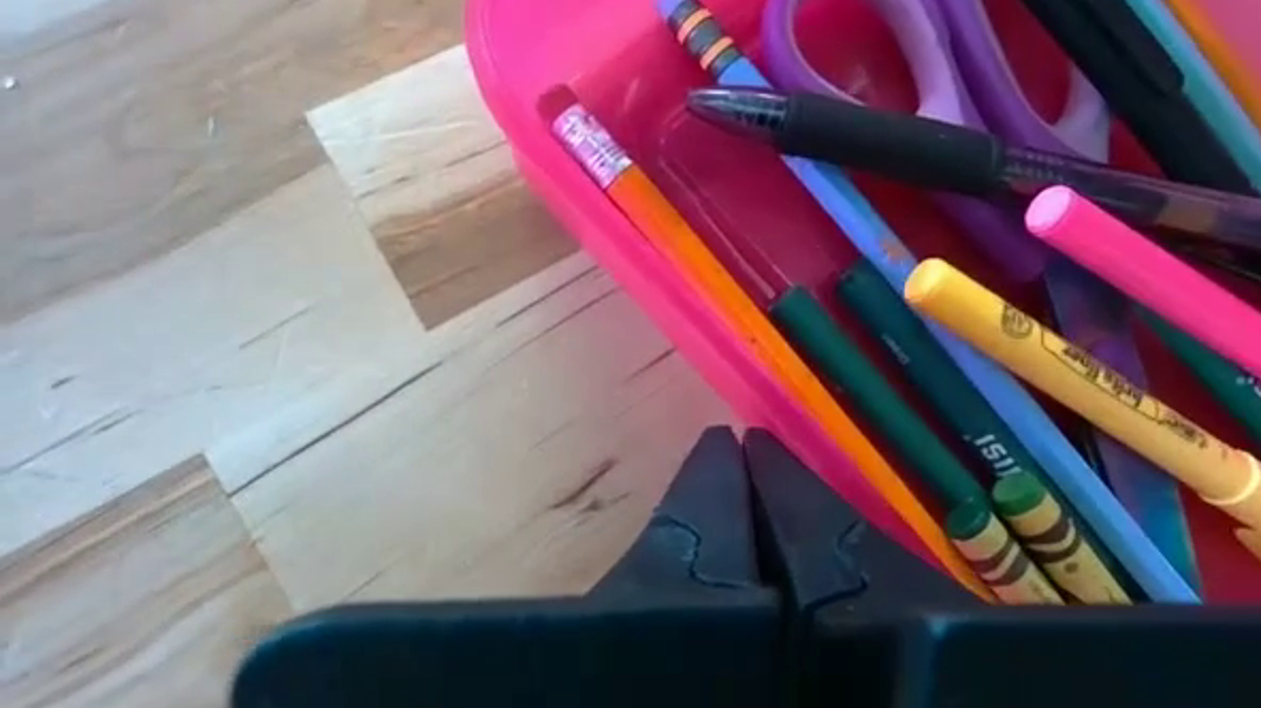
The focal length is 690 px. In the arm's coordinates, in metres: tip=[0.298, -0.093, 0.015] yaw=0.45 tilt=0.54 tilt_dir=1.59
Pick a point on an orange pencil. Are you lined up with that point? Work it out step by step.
Orange pencil: at (726, 308)
Where the gripper would land: (718, 463)
Gap right in the picture ≈ -0.006 m
Gap up in the picture ≈ 0.025 m
Picture right, in the arm's axes = (cos(yaw), sin(yaw)) = (cos(0.45), sin(0.45)) = (0.900, 0.435)
Picture up, in the arm's axes = (-sin(yaw), cos(yaw)) = (-0.435, 0.900)
Move = gap right × picture right + gap up × picture up = -0.006 × (0.900, 0.435) + 0.025 × (-0.435, 0.900) = (-0.016, 0.020) m
Target = tip + move = (0.298, -0.093) + (-0.016, 0.020) = (0.282, -0.073) m
Distance to move = √((-0.016)² + 0.020²) = 0.026 m
Lined up (within 0.02 m)? 0.026 ≥ 0.02, so no
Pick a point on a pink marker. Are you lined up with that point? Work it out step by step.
Pink marker: at (1185, 297)
Where the gripper would land: (718, 463)
Gap right in the picture ≈ 0.064 m
Gap up in the picture ≈ 0.026 m
Picture right, in the arm's axes = (cos(yaw), sin(yaw)) = (cos(0.45), sin(0.45)) = (0.900, 0.435)
Picture up, in the arm's axes = (-sin(yaw), cos(yaw)) = (-0.435, 0.900)
Move = gap right × picture right + gap up × picture up = 0.064 × (0.900, 0.435) + 0.026 × (-0.435, 0.900) = (0.046, 0.051) m
Target = tip + move = (0.298, -0.093) + (0.046, 0.051) = (0.344, -0.042) m
Distance to move = √(0.046² + 0.051²) = 0.069 m
Lined up (within 0.02 m)? 0.069 ≥ 0.02, so no
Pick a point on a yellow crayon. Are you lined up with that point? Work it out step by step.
Yellow crayon: at (1089, 384)
Where the gripper would land: (718, 463)
Gap right in the picture ≈ 0.049 m
Gap up in the picture ≈ 0.013 m
Picture right, in the arm's axes = (cos(yaw), sin(yaw)) = (cos(0.45), sin(0.45)) = (0.900, 0.435)
Picture up, in the arm's axes = (-sin(yaw), cos(yaw)) = (-0.435, 0.900)
Move = gap right × picture right + gap up × picture up = 0.049 × (0.900, 0.435) + 0.013 × (-0.435, 0.900) = (0.038, 0.033) m
Target = tip + move = (0.298, -0.093) + (0.038, 0.033) = (0.336, -0.060) m
Distance to move = √(0.038² + 0.033²) = 0.050 m
Lined up (within 0.02 m)? 0.050 ≥ 0.02, so no
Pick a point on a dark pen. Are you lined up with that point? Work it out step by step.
Dark pen: at (963, 161)
Where the gripper would land: (718, 463)
Gap right in the picture ≈ 0.032 m
Gap up in the picture ≈ 0.049 m
Picture right, in the arm's axes = (cos(yaw), sin(yaw)) = (cos(0.45), sin(0.45)) = (0.900, 0.435)
Picture up, in the arm's axes = (-sin(yaw), cos(yaw)) = (-0.435, 0.900)
Move = gap right × picture right + gap up × picture up = 0.032 × (0.900, 0.435) + 0.049 × (-0.435, 0.900) = (0.007, 0.058) m
Target = tip + move = (0.298, -0.093) + (0.007, 0.058) = (0.305, -0.035) m
Distance to move = √(0.007² + 0.058²) = 0.058 m
Lined up (within 0.02 m)? 0.058 ≥ 0.02, so no
